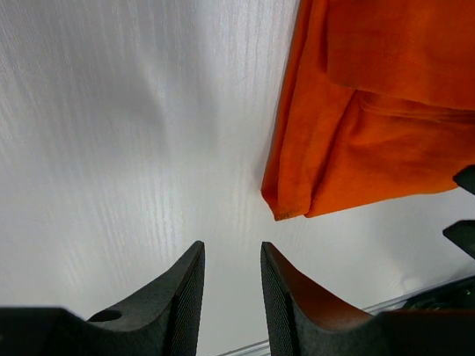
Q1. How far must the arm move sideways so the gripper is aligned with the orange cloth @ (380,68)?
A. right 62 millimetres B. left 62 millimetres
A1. A. right 62 millimetres

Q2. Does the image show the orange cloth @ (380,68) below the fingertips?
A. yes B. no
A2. B. no

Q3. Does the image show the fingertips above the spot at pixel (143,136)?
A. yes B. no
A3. B. no

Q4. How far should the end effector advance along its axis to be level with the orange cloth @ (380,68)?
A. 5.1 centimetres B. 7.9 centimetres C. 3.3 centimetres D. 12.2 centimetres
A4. A. 5.1 centimetres

